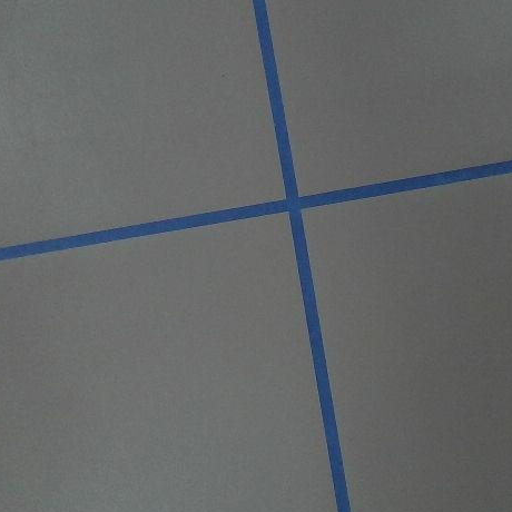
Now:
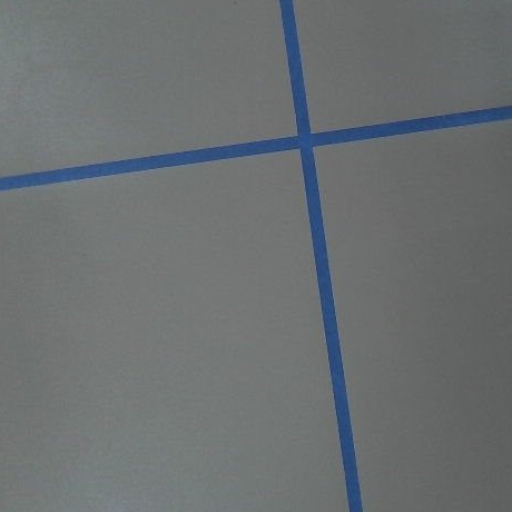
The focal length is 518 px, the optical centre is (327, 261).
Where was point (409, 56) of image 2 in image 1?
[389, 120]
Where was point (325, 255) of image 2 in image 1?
[316, 312]
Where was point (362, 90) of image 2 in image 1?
[346, 154]
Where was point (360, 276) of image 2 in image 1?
[349, 331]
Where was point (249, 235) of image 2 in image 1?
[243, 295]
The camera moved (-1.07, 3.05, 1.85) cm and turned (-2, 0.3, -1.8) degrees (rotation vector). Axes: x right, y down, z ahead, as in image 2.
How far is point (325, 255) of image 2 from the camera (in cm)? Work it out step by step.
Same point in image 1: (316, 312)
Lens distortion: small
Without the rotation = (316, 312) rotated by (2, -0.3, 1.8) degrees = (312, 293)
Shift in y = 293 − 255 = 38 px
Pixels from centre = 293 − 261 = 32 px
Depth = (focal length × move down − pixels from centre × move ahead) / shift = (518 × 3.05 − 32 × 1.85) / 38 = (1579.9 − 59.2) / 38 = 1520.7 / 38 = 40.0 cm
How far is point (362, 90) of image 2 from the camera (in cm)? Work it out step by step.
Same point in image 1: (346, 154)
Lens distortion: small
Without the rotation = (346, 154) rotated by (2, -0.3, 1.8) degrees = (347, 136)
Shift in y = 136 − 90 = 46 px
Pixels from centre = 136 − 261 = -125 px
Depth = (focal length × move down − pixels from centre × move ahead) / shift = (518 × 3.05 − (-125) × 1.85) / 46 = (1579.9 − (-231.25)) / 46 = 1811.15 / 46 = 39.4 cm
